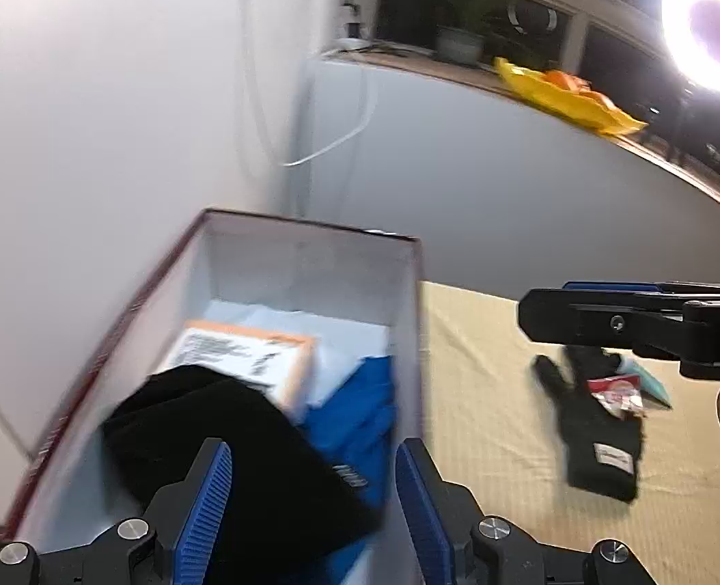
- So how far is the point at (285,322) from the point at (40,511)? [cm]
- ~27.2 centimetres
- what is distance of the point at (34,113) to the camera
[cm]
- The depth is 12.0 centimetres.
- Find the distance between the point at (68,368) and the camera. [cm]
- Depth: 17.5 centimetres.
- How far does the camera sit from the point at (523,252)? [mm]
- It's 728 millimetres away.
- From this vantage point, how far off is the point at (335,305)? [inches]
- It's roughly 15.4 inches from the lens.
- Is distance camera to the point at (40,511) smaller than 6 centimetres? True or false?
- false
